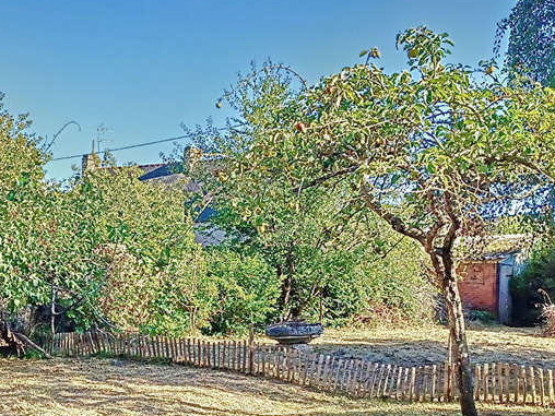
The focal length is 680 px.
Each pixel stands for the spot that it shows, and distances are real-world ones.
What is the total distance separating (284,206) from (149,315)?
5.71m

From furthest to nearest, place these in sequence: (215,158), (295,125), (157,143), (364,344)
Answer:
(157,143), (215,158), (364,344), (295,125)

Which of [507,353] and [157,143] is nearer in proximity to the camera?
[507,353]

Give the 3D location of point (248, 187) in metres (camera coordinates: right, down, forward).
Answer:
(-0.31, -0.21, 7.23)

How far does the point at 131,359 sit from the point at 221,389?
2.96 meters

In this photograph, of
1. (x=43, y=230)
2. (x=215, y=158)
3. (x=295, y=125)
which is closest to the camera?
(x=295, y=125)

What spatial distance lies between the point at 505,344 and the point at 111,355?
769 cm

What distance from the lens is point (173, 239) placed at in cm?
1271

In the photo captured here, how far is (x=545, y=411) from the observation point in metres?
7.66

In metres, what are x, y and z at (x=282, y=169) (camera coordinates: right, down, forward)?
(0.03, -0.35, 6.73)

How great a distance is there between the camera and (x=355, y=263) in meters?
16.2

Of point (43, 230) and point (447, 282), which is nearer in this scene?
point (447, 282)

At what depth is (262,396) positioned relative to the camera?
849 centimetres

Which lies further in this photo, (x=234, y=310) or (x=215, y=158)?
(x=215, y=158)

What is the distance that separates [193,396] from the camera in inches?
325

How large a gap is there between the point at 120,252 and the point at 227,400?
457 centimetres

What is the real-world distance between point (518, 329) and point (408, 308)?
277 centimetres

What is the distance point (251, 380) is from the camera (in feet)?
31.7

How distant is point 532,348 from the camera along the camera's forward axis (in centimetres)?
1324

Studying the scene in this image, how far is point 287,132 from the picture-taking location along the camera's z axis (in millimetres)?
6321

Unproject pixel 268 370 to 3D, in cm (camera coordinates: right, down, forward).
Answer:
(-13, 236, 983)

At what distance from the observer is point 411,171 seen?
633cm

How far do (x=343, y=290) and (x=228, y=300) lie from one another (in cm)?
369
